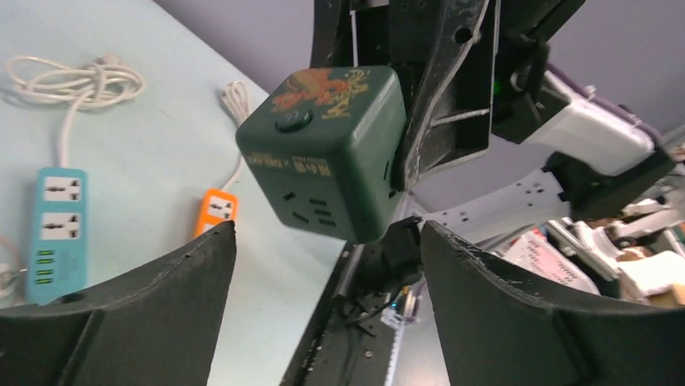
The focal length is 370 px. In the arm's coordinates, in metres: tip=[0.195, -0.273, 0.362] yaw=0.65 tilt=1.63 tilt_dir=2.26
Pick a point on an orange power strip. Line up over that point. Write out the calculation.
Orange power strip: pixel (219, 206)
Spot straight below the gripper: (327, 228)
Gap right in the image ≈ 0.009 m, after correcting for the viewing angle (in raw pixels, the point is left of the landing spot)
Gap up in the image ≈ 0.253 m
Image right, in the arm's axes = (cos(yaw), sin(yaw)) = (cos(0.65), sin(0.65)) = (0.796, 0.605)
Image up, in the arm's axes = (-sin(yaw), cos(yaw)) = (-0.605, 0.796)
Move = gap right × image right + gap up × image up = 0.009 × (0.796, 0.605) + 0.253 × (-0.605, 0.796) = (-0.146, 0.207) m
Target = tip + move = (0.195, -0.273) + (-0.146, 0.207) = (0.049, -0.066) m
Length of the move = √((-0.146)² + 0.207²) = 0.253 m
Already lined up (within 0.02 m)? 0.253 ≥ 0.02, so no
